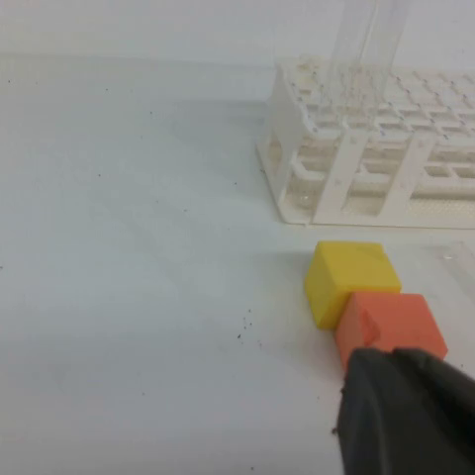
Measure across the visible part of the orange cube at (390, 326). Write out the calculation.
Physical size ≈ 4.5 cm
Edge pixels: (335, 333), (435, 321)
Size in the image = √((435 - 335)² + (333 - 321)²) = 101 px
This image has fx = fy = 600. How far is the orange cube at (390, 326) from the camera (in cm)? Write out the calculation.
Distance = focal length · physical size / size in the image = 600 · 4.5 / 101 = 26.7 cm
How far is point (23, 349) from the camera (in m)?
0.28
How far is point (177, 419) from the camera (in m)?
0.25
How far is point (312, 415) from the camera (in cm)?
25.7
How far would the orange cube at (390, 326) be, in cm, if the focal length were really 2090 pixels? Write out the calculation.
Distance = focal length · physical size / size in the image = 2090 · 4.5 / 101 = 93.1 cm
